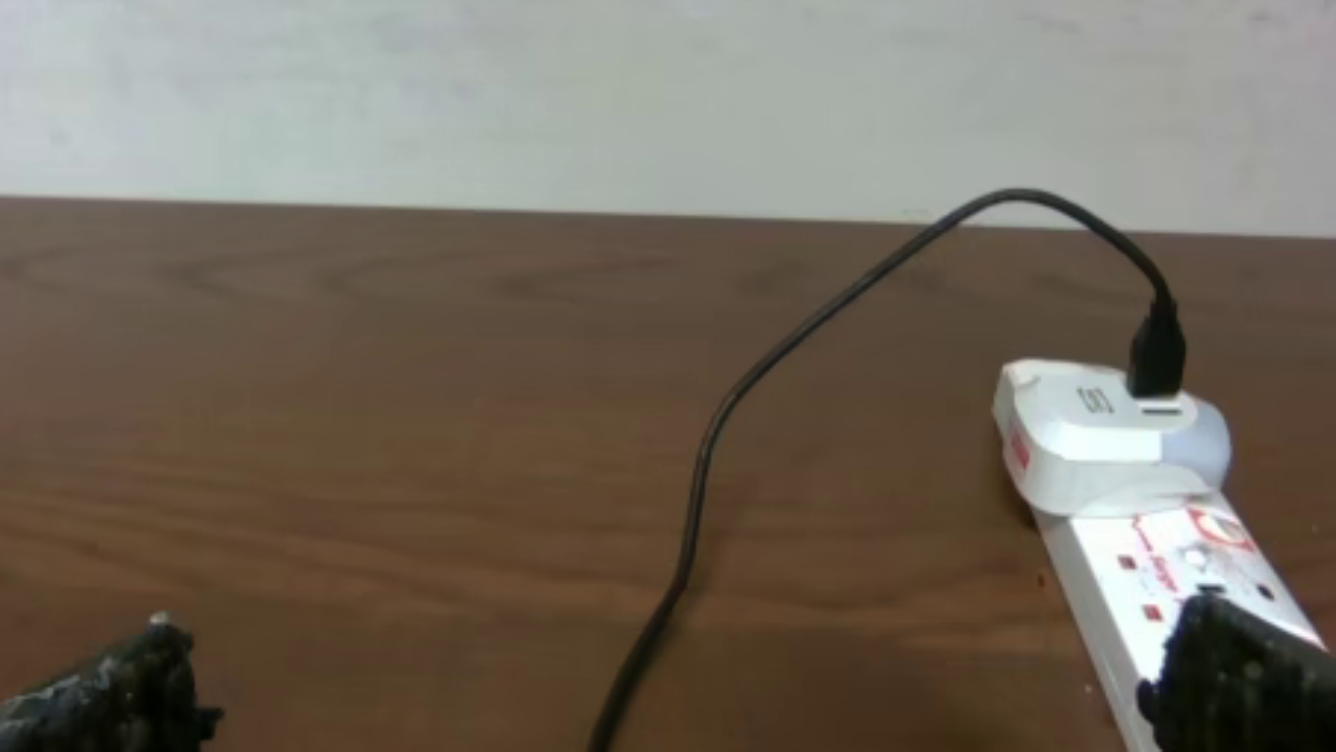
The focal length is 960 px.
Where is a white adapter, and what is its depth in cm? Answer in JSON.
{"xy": [1119, 455], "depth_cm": 31.6}
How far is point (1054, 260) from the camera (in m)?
0.541
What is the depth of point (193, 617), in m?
0.323
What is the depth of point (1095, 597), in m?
0.304
